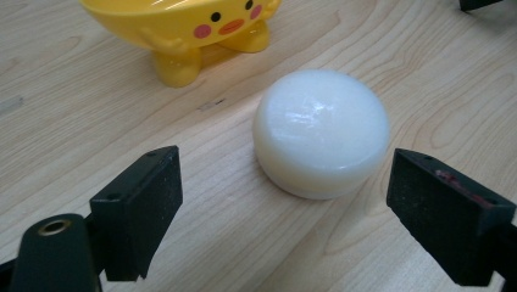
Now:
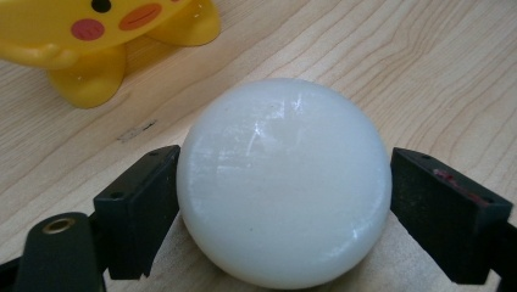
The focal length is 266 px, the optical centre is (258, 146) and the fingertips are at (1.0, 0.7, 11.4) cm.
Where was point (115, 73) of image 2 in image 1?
[197, 65]
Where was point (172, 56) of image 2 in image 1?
[234, 58]
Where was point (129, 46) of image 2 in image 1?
[204, 49]
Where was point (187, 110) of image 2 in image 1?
[246, 93]
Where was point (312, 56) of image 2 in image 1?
[335, 65]
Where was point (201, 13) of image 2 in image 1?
[258, 30]
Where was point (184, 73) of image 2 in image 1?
[243, 70]
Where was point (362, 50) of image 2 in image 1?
[371, 64]
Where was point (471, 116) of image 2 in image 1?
[447, 112]
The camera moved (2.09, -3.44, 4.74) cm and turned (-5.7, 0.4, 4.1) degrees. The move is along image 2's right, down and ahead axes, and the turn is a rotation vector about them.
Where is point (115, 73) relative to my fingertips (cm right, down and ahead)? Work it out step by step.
Same point in image 1: (197, 65)
Lens distortion: small
With the camera's turn undone = (197, 65) rotated by (5.7, -0.4, -4.1) degrees = (186, 40)
Parallax in x = 186 - 115 = 71 px
Pixels from centre = 186 - 258 = -72 px
Depth = (focal length * move right - pixels from centre * move ahead) / parallax = (266 * 2.09 - (-72) * 4.74) / 71 = (555.94 - (-341.28)) / 71 = 897.22 / 71 = 12.6 cm
Right of the camera = (x - centre x) * depth / focal length = (115 - 258) * 12.6 / 266 = -6.8 cm
Down from the camera = (y - centre y) * depth / focal length = (73 - 146) * 12.6 / 266 = -3.5 cm
From the fingertips = (right, down, depth) - fingertips = (-6.8, -3.5, 12.6) - (1.0, 0.7, 11.4) = (-7.8, -4.2, 1.2) cm
Would closing now pinch that exact spot? no
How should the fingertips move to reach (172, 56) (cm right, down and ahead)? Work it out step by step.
Same point in image 1: (234, 58)
Lens distortion: small
With the camera's turn undone = (234, 58) rotated by (5.7, -0.4, -4.1) degrees = (224, 30)
Parallax in x = 224 - 172 = 52 px
Pixels from centre = 224 - 258 = -34 px
Depth = (focal length * move right - pixels from centre * move ahead) / parallax = (266 * 2.09 - (-34) * 4.74) / 52 = (555.94 - (-161.16)) / 52 = 717.1 / 52 = 13.8 cm
Right of the camera = (x - centre x) * depth / focal length = (172 - 258) * 13.8 / 266 = -4.5 cm
Down from the camera = (y - centre y) * depth / focal length = (56 - 146) * 13.8 / 266 = -4.7 cm
From the fingertips = (right, down, depth) - fingertips = (-4.5, -4.7, 13.8) - (1.0, 0.7, 11.4) = (-5.5, -5.4, 2.4) cm
Would closing now pinch that exact spot? no
